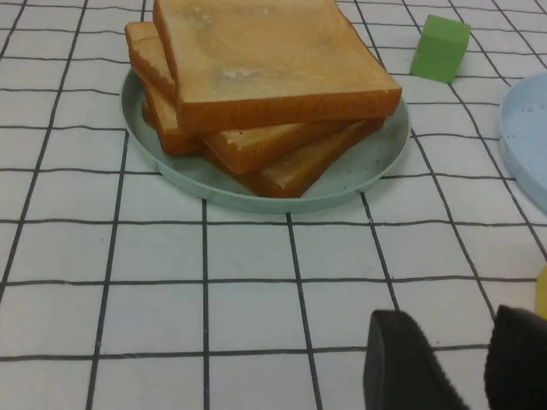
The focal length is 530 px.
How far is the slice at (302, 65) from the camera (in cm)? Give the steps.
Real span ≈ 12.1 cm
Opposite edges: (169, 65), (380, 65)
Apparent span = 380 − 169 = 211 px
Depth = focal length × real span / apparent span = 530 × 12.1 / 211 = 30.4 cm
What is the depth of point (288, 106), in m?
0.27
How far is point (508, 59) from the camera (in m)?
0.45
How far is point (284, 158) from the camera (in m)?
0.30
